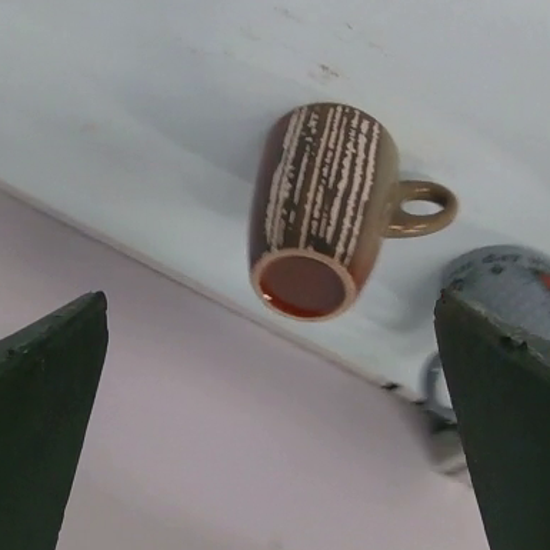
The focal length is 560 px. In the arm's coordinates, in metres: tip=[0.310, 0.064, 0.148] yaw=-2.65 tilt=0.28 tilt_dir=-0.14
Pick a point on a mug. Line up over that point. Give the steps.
Mug: at (323, 210)
Where the gripper would land: (342, 80)
Gap right in the picture ≈ 0.004 m
Gap up in the picture ≈ -0.022 m
Picture right, in the arm's axes = (cos(yaw), sin(yaw)) = (cos(-2.65), sin(-2.65)) = (-0.882, -0.472)
Picture up, in the arm's axes = (-sin(yaw), cos(yaw)) = (0.472, -0.882)
Move = gap right · picture right + gap up · picture up = 0.004 · (-0.882, -0.472) + (-0.022) · (0.472, -0.882) = (-0.014, 0.018) m
Goal = tip + move = (0.310, 0.064) + (-0.014, 0.018) = (0.296, 0.082) m
Distance to move = √((-0.014)² + 0.018²) = 0.023 m
Lined up to begin with (within 0.02 m)? 0.023 ≥ 0.02, so no
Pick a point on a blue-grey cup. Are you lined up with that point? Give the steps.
Blue-grey cup: at (502, 282)
Where the gripper would land: (342, 80)
Gap right in the picture ≈ 0.090 m
Gap up in the picture ≈ -0.090 m
Picture right, in the arm's axes = (cos(yaw), sin(yaw)) = (cos(-2.65), sin(-2.65)) = (-0.882, -0.472)
Picture up, in the arm's axes = (-sin(yaw), cos(yaw)) = (0.472, -0.882)
Move = gap right · picture right + gap up · picture up = 0.090 · (-0.882, -0.472) + (-0.090) · (0.472, -0.882) = (-0.122, 0.037) m
Goal = tip + move = (0.310, 0.064) + (-0.122, 0.037) = (0.188, 0.101) m
Distance to move = √((-0.122)² + 0.037²) = 0.127 m
Lined up (within 0.02 m)? 0.127 ≥ 0.02, so no
